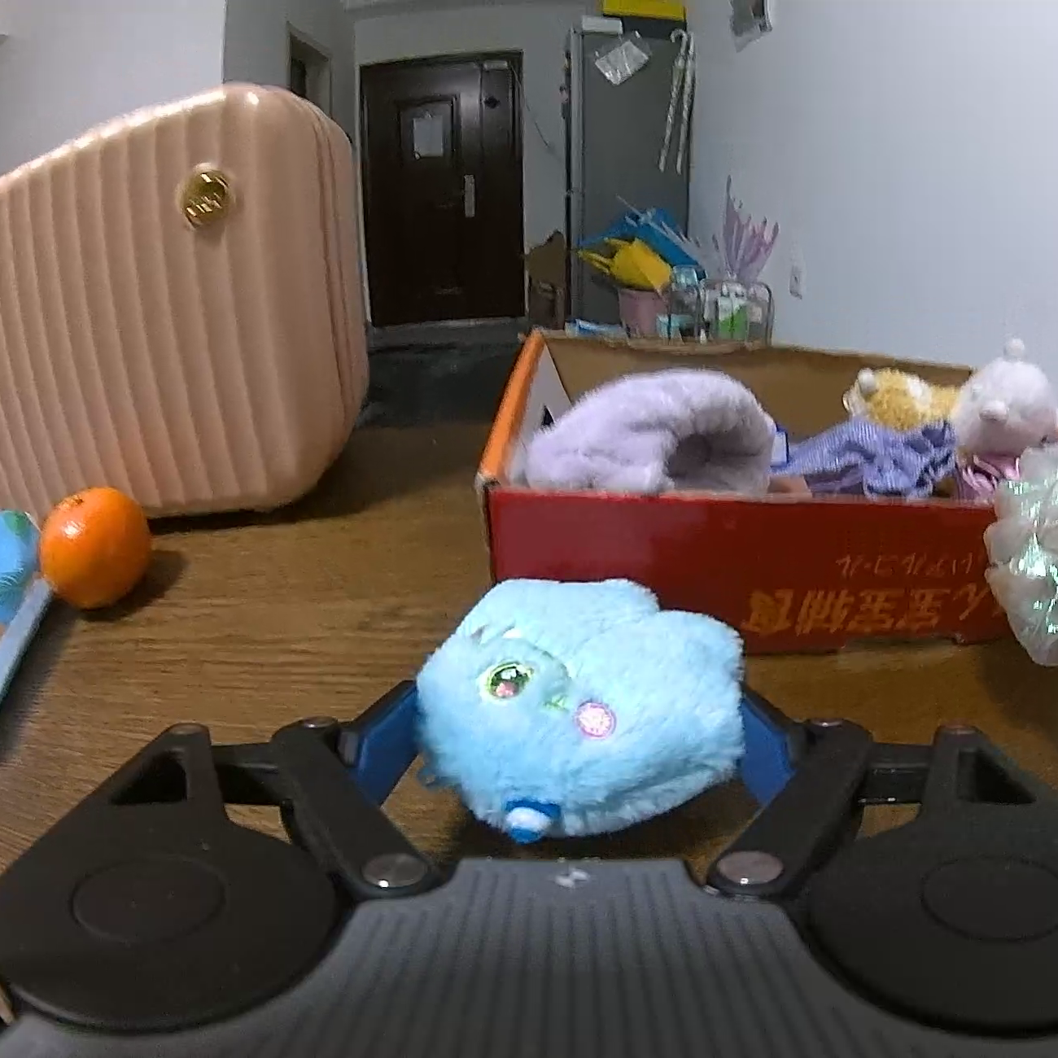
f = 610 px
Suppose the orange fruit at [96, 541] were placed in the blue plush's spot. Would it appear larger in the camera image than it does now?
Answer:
yes
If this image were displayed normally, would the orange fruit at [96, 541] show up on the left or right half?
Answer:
left
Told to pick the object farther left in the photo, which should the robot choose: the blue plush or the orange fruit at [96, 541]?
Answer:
the orange fruit
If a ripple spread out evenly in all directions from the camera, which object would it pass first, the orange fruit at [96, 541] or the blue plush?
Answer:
the blue plush
